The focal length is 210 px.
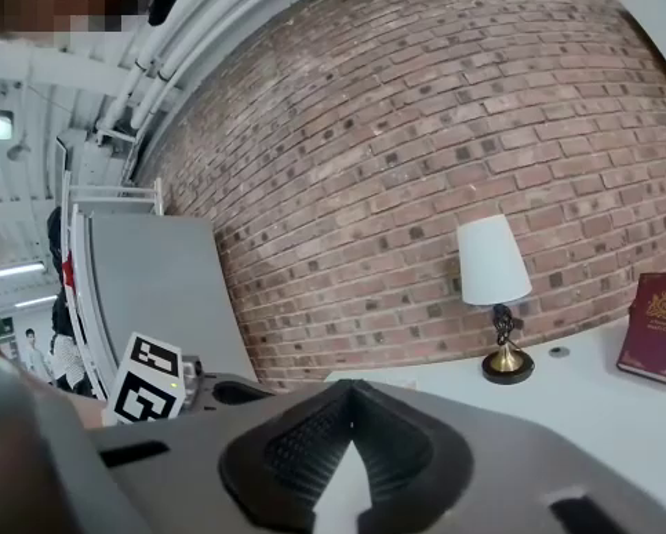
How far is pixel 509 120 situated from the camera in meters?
0.405

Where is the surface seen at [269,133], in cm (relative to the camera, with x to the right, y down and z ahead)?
(-26.9, -55.4, 77.7)

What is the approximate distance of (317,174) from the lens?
69.6 centimetres

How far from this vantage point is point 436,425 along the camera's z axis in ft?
0.161

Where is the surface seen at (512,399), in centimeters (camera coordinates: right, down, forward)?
(37.0, 27.6, 29.5)

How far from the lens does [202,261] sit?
2.644 ft

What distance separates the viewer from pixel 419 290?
58.0 cm

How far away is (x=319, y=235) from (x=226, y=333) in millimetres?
564

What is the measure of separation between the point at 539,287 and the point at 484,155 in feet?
1.325

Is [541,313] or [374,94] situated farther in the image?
[374,94]

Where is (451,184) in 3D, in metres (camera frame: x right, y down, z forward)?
(0.327, -0.236, 0.510)

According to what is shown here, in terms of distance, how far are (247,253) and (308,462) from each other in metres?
0.915

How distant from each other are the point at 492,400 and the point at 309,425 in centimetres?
49.2

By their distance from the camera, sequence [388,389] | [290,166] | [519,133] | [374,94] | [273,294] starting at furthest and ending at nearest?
[273,294]
[290,166]
[374,94]
[519,133]
[388,389]

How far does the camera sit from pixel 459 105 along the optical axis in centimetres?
46.4

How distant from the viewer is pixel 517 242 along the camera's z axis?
0.441 meters

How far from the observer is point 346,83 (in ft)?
2.002

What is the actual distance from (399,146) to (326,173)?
253 mm

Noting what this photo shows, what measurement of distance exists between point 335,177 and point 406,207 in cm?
25.6

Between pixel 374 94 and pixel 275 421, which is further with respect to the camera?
pixel 374 94

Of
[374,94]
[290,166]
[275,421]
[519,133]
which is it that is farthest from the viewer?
[290,166]

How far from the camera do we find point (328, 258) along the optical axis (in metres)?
0.708

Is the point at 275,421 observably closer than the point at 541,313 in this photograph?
Yes
